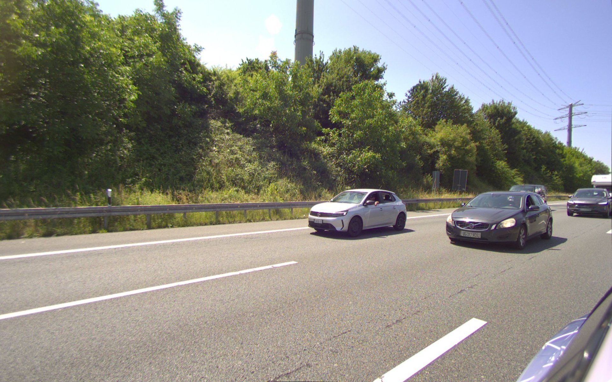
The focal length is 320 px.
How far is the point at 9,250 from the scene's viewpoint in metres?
7.11

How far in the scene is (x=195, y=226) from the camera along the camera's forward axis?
1184cm

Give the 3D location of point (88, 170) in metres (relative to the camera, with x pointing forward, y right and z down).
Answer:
(14.36, -9.71, -0.72)

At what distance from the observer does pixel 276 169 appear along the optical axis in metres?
20.5

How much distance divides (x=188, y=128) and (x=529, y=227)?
17978mm

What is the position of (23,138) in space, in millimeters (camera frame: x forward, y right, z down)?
(14432, -12723, -2156)

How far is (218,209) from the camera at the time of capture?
13.1 m

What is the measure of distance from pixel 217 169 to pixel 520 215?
45.8 ft

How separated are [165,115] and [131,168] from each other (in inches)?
232

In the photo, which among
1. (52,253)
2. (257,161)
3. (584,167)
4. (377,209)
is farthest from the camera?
(584,167)

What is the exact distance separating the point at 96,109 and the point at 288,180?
11232 millimetres

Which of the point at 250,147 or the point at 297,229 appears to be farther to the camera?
the point at 250,147

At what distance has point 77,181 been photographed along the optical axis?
13.4 m

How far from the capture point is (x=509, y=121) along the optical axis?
61.9 m

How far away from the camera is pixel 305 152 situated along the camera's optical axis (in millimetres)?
25961

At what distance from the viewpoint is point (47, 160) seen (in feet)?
46.2

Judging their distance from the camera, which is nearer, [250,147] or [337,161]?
[250,147]

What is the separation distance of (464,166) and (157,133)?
3111cm

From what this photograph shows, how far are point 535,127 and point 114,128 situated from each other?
8788 cm

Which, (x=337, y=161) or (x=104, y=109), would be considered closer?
(x=104, y=109)

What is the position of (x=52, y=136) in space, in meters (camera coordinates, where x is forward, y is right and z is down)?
(13.53, -10.65, -2.11)

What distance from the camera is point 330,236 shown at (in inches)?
374

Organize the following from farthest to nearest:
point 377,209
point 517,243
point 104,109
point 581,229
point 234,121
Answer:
point 234,121, point 104,109, point 581,229, point 377,209, point 517,243
